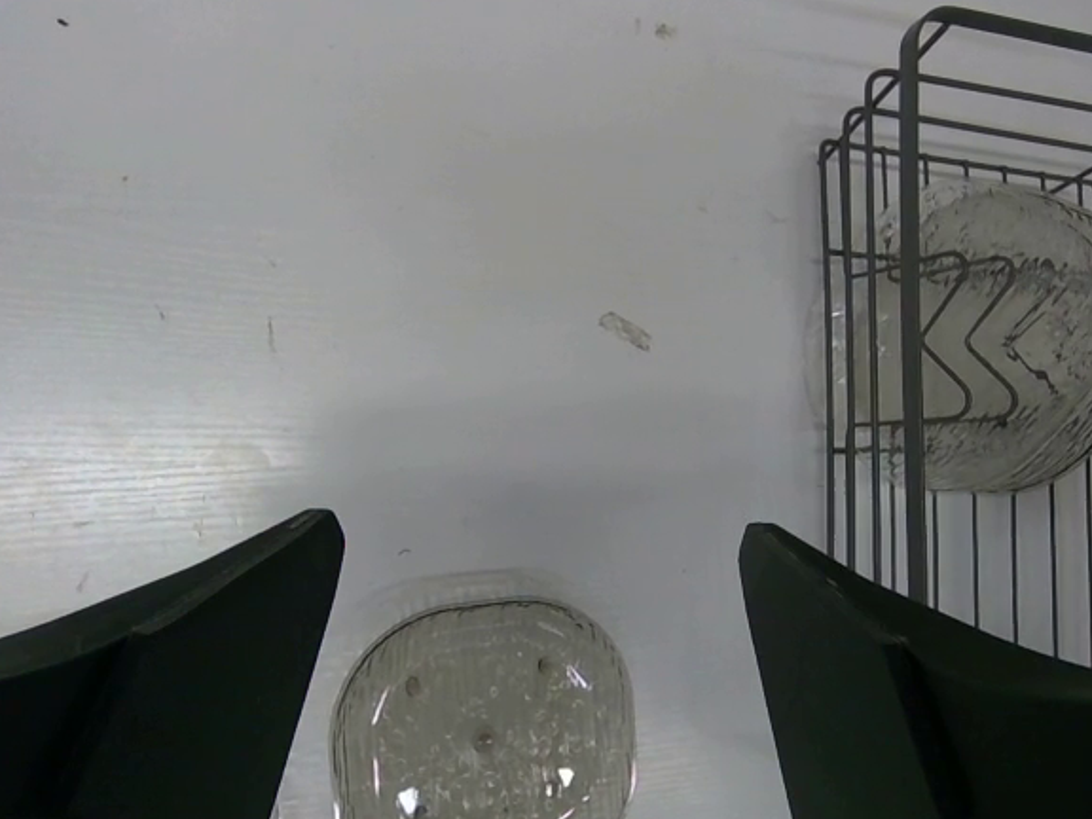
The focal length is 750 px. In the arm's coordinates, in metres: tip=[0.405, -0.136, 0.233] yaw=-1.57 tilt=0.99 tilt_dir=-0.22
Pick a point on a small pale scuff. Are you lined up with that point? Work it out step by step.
Small pale scuff: at (618, 327)
Where the gripper would land if lowered vertically: (409, 514)
Gap right in the image ~ 0.104 m
Gap up in the image ~ 0.098 m
Image right, in the arm's axes = (cos(yaw), sin(yaw)) = (cos(-1.57), sin(-1.57)) = (0.001, -1.000)
Image up, in the arm's axes = (-sin(yaw), cos(yaw)) = (1.000, 0.001)
Move = gap right * image right + gap up * image up = 0.104 * (0.001, -1.000) + 0.098 * (1.000, 0.001) = (0.098, -0.104) m
Goal = tip + move = (0.405, -0.136) + (0.098, -0.104) = (0.503, -0.240) m
Length of the move = sqrt(0.098**2 + (-0.104)**2) = 0.143 m
Lined up (within 0.02 m)? 0.143 >= 0.02, so no
